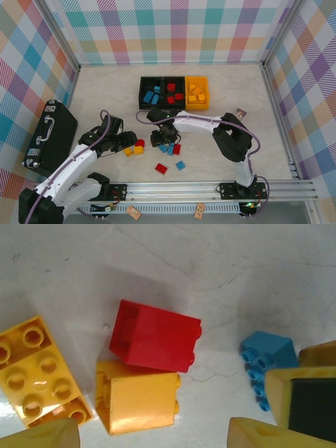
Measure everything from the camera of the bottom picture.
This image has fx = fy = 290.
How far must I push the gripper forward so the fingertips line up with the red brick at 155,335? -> Around 2.6 in
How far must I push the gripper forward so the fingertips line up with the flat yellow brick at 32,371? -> Around 1.9 in
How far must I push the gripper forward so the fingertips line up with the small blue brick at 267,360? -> Around 3.8 in
